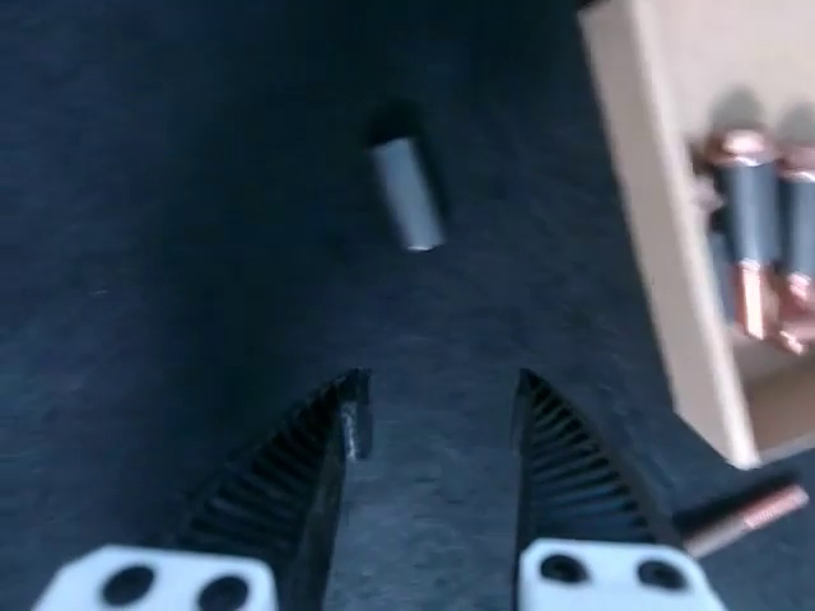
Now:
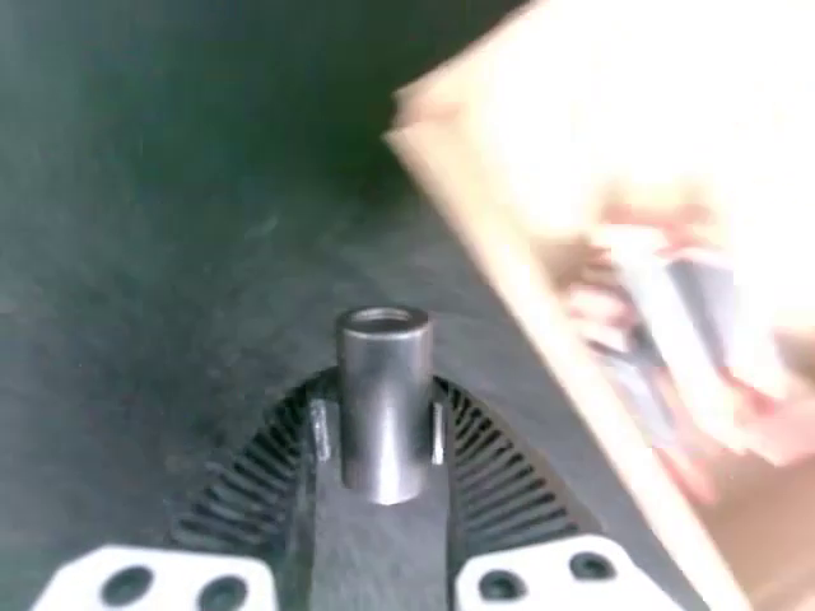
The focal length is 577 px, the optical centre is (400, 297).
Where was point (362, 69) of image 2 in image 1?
out of view
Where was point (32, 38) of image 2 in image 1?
out of view
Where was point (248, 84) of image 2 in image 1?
out of view
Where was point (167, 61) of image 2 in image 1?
out of view
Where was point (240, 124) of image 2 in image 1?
out of view
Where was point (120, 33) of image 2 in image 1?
out of view
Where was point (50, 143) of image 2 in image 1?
out of view
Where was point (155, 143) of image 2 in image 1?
out of view
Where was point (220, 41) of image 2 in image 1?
out of view
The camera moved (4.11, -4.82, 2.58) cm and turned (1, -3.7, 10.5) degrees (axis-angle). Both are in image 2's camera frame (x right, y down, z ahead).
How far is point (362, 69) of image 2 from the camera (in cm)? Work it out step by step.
Match in image 1: out of view, so can't triangulate
Estimated depth ≈ 16.4 cm
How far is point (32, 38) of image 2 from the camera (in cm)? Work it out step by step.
Match in image 1: out of view, so can't triangulate
Estimated depth ≈ 15.2 cm
